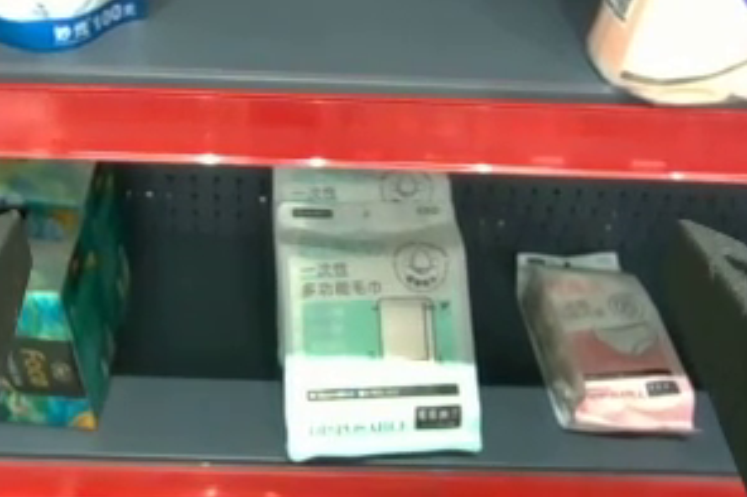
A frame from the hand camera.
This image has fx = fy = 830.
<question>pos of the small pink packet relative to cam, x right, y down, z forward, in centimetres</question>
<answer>(28.5, 7.0, 76.2)</answer>
